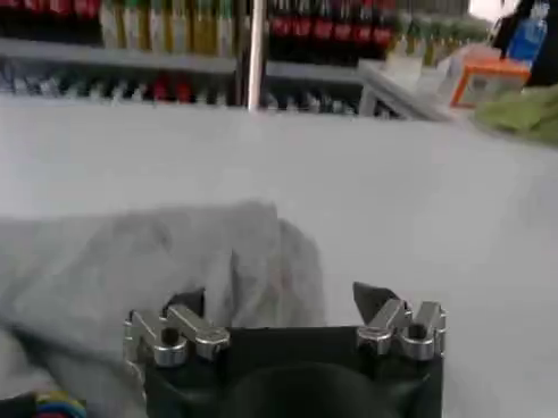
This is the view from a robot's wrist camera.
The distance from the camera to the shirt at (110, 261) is 26.2 cm.
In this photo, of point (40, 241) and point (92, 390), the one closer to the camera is point (92, 390).
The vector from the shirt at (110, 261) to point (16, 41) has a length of 122.5 cm.
